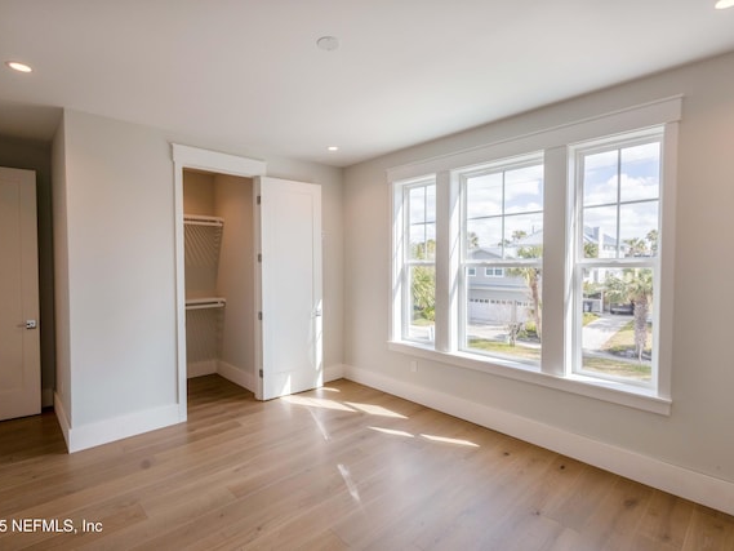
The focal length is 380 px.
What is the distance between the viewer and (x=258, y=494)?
2.42m

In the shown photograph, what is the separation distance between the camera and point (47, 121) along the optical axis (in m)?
3.22

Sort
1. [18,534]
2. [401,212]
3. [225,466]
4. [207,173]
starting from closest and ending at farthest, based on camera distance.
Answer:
1. [18,534]
2. [225,466]
3. [401,212]
4. [207,173]

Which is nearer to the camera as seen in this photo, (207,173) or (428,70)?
(428,70)

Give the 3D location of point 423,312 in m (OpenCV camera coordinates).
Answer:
(0.62, 0.41, 4.13)

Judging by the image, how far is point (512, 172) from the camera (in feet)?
10.9

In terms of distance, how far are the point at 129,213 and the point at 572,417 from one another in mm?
3907

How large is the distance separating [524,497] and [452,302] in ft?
5.73

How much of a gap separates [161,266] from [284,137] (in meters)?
1.64

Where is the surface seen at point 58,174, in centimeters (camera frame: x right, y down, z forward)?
(-266, -87, 334)

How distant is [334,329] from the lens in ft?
15.7

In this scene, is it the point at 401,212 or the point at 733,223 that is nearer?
the point at 733,223

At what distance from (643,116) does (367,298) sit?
3060 millimetres

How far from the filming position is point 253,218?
4169 mm

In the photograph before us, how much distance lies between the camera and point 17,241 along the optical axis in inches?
144

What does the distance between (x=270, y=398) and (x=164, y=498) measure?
1.74 m

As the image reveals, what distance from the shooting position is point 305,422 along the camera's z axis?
3520 millimetres

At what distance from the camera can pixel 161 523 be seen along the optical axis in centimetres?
216

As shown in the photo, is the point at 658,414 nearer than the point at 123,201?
Yes

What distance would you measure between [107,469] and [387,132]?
3.47m

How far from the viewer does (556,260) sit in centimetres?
292

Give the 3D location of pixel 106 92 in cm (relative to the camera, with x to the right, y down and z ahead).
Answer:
(-180, -127, 267)

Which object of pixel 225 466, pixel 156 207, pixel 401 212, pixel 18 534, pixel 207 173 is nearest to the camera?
pixel 18 534
